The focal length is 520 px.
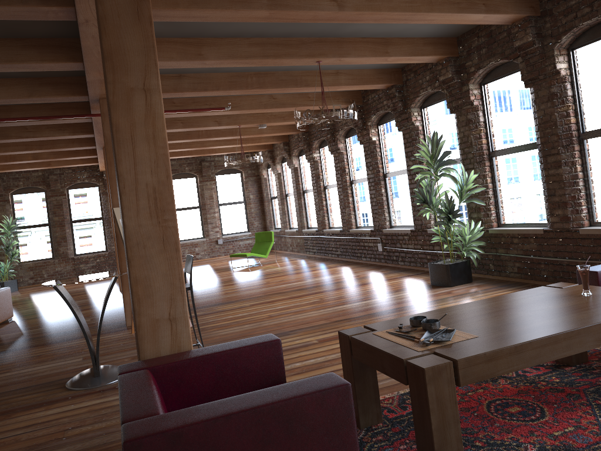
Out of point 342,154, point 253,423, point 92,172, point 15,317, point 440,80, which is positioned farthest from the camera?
point 92,172

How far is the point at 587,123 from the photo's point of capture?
226 inches

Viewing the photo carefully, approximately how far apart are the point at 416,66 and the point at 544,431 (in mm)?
6513

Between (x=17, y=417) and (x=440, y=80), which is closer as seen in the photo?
(x=17, y=417)

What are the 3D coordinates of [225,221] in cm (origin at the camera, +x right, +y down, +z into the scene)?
(-246, 66, 1698)

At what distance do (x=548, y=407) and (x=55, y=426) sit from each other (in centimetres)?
321

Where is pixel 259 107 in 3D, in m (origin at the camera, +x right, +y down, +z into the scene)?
(-0.73, -1.68, 9.29)

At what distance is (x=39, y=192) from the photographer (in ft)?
49.7

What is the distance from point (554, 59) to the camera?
19.0 ft

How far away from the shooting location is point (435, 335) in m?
2.70

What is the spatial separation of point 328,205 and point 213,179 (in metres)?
5.44

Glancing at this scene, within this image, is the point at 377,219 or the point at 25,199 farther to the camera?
the point at 25,199

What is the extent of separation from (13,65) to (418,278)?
19.8 ft

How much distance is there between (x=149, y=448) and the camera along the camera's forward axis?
5.80 feet

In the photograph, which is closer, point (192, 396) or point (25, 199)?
point (192, 396)

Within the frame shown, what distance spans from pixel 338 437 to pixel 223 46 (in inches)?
198

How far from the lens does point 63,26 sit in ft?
17.1

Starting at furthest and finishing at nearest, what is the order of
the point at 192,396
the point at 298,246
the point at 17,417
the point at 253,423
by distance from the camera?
the point at 298,246 → the point at 17,417 → the point at 192,396 → the point at 253,423

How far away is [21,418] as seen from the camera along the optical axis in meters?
3.86

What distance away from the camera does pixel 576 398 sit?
2.98 m

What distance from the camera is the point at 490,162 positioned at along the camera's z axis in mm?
7186

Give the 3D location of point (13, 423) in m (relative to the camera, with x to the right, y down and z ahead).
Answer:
(-2.08, 1.61, 3.78)

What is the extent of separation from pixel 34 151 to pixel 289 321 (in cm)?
750
